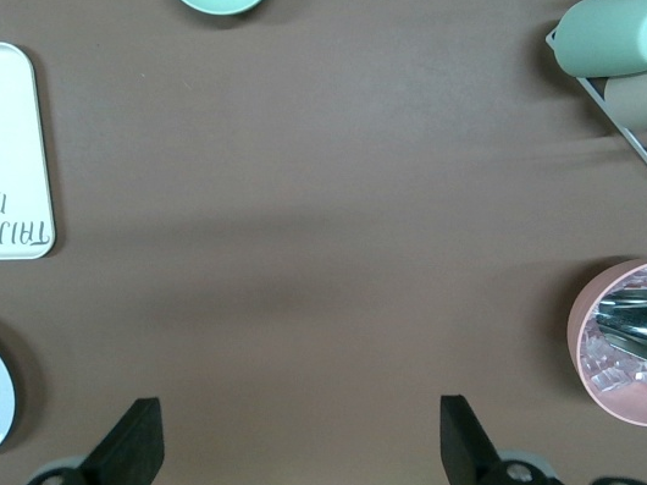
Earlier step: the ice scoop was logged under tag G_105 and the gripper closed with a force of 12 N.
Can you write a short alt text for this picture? A robot gripper over a mostly bare grey-brown surface with a few containers and dishes around the edges.
The spot at pixel (149, 408) is how far from the camera, in meters? A rough figure will do. 0.14 m
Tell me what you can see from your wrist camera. I see my two dark gripper fingers above a plain brownish surface, with a pink container of clear ice-like pieces and a metal utensil on the right, green and pale cups in a rack at the top right, and a white tray with lettering on the left.
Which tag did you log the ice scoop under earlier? G_105
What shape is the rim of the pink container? Round
What distance separates the pink bowl located at (634, 404) from the spot at pixel (338, 414), in meters? A rough figure will do. 0.36 m
